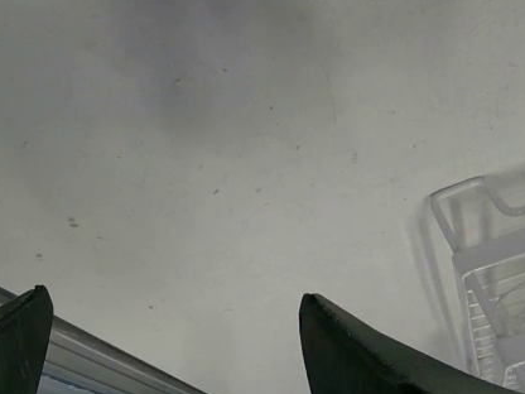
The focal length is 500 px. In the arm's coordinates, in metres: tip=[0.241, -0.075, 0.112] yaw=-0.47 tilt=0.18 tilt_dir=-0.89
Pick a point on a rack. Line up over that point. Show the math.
Rack: at (511, 277)
Spot straight below the gripper: (143, 81)
Offset right in the image ≈ 0.286 m
Offset up in the image ≈ -0.217 m
Image right, in the arm's axes = (cos(yaw), sin(yaw)) = (cos(-0.47), sin(-0.47)) = (0.892, -0.453)
Image up, in the arm's axes = (-sin(yaw), cos(yaw)) = (0.453, 0.892)
Move = offset right × image right + offset up × image up = 0.286 × (0.892, -0.453) + (-0.217) × (0.453, 0.892) = (0.157, -0.323) m
Goal = tip + move = (0.241, -0.075) + (0.157, -0.323) = (0.398, -0.398) m
Length of the move = √(0.157² + (-0.323)²) = 0.359 m
Lined up before moving (within 0.02 m)? 0.359 ≥ 0.02, so no
